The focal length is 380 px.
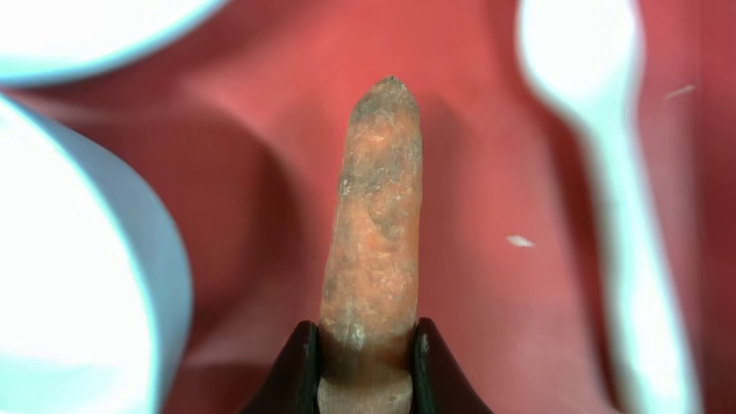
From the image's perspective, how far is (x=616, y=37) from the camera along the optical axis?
0.355ft

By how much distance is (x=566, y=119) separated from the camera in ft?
0.382

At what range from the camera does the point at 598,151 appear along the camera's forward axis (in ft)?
0.363

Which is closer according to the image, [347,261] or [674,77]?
[347,261]

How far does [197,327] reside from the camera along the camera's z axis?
0.118 meters

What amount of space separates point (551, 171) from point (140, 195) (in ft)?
0.413

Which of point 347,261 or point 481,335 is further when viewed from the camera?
point 481,335

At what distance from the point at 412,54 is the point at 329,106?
0.030 metres

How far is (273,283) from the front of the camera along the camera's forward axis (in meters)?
0.118

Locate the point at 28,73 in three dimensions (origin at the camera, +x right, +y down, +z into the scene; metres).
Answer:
(-0.092, -0.036, 0.102)

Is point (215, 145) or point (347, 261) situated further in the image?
point (215, 145)

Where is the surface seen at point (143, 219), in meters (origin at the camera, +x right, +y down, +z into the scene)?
(-0.065, 0.004, 0.109)

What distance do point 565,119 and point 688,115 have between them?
41mm

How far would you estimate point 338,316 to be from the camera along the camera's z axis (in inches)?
3.13

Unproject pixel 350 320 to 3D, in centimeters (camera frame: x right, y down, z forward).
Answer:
(-0.4, 2.4, 7.8)

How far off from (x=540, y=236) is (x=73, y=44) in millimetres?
148

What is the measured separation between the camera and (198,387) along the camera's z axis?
120mm

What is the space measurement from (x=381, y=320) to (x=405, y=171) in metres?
0.032

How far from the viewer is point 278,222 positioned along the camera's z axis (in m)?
0.116

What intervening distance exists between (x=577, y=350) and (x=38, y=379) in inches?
6.71

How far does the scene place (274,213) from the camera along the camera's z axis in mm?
116
